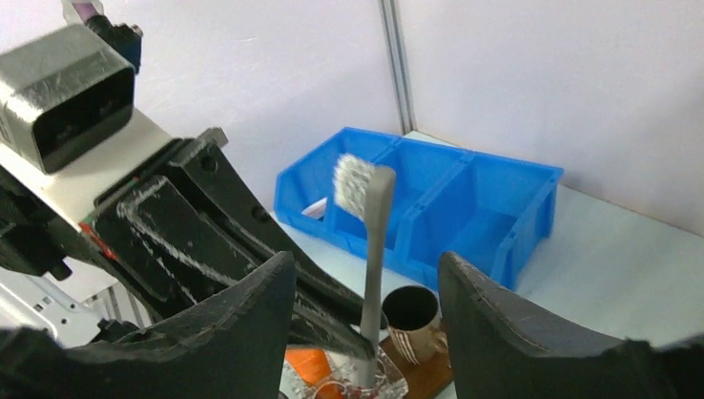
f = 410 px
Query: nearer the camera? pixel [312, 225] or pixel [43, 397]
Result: pixel [43, 397]
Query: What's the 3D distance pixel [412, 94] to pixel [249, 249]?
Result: 911 millimetres
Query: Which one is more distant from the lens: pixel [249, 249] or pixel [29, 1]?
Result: pixel [29, 1]
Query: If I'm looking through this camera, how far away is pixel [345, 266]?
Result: 699 millimetres
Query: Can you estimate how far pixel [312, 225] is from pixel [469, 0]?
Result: 505 millimetres
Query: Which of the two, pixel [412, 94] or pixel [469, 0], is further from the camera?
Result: pixel [412, 94]
